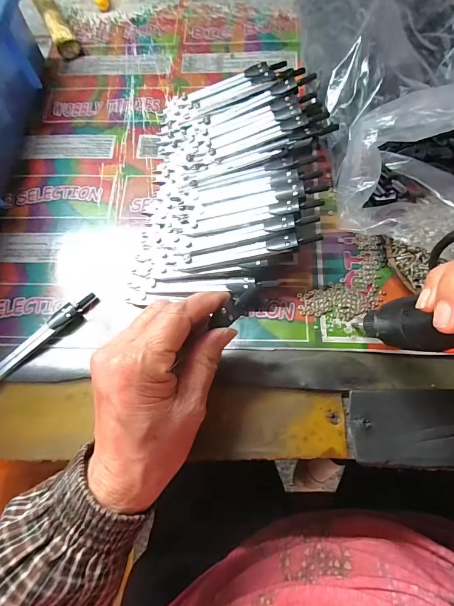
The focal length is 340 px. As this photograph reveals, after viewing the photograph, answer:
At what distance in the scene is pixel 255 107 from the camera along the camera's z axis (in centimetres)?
30.5

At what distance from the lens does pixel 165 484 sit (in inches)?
7.54

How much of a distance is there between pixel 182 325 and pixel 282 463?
0.78 metres

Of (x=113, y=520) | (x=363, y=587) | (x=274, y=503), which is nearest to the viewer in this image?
(x=113, y=520)

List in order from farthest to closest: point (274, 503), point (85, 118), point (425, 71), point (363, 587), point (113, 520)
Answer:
1. point (274, 503)
2. point (85, 118)
3. point (425, 71)
4. point (363, 587)
5. point (113, 520)

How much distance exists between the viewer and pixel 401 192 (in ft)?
0.91

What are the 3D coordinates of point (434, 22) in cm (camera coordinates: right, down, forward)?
(19.6, -26.4, 30.8)

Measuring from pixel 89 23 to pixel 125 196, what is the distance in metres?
0.25

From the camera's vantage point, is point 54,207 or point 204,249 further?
point 54,207

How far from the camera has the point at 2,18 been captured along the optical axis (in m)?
0.31

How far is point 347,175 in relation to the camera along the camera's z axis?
25.8 cm

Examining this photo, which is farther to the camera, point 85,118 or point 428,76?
point 85,118

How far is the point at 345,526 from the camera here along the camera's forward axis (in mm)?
315

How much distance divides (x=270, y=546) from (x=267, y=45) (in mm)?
518

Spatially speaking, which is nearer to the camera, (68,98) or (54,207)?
(54,207)

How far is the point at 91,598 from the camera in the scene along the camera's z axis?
0.589ft

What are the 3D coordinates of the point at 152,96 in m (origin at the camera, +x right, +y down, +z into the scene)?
(-0.078, -0.218, 0.364)

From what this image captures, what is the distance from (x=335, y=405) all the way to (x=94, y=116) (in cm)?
36.6

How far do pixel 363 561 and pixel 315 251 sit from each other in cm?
26.1

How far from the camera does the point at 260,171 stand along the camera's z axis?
10.85 inches

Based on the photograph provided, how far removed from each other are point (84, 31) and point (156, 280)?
1.121 feet

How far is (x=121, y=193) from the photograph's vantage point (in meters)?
0.33

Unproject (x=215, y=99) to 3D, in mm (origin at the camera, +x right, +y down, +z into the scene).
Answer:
(-10, -193, 324)
